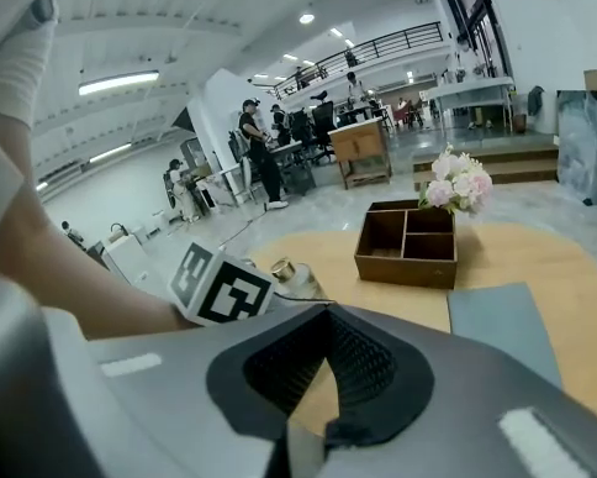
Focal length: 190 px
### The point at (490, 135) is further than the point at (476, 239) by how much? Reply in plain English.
The point at (490, 135) sits 94 cm further back.

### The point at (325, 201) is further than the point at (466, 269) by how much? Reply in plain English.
The point at (325, 201) sits 186 cm further back.

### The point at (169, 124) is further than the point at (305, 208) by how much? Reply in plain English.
The point at (169, 124) sits 184 cm further back.

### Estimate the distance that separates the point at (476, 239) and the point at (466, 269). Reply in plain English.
It's about 11 cm.

